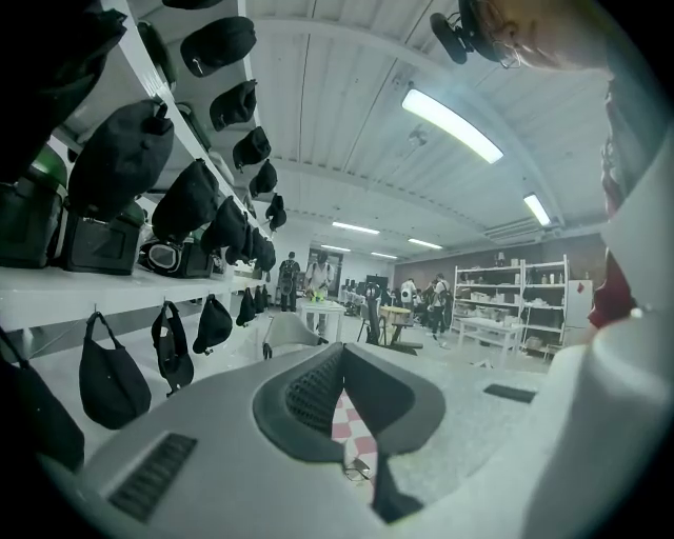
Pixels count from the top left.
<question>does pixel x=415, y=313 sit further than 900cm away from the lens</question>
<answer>No.</answer>
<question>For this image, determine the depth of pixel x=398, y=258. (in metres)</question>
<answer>~4.648m.</answer>
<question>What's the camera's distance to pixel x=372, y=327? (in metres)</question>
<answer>~1.358m.</answer>
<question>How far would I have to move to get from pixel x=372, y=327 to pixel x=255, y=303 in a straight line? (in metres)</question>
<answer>~1.019m.</answer>
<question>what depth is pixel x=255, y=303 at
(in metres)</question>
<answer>~1.174m.</answer>
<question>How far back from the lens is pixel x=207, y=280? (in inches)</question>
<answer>~25.4in.</answer>
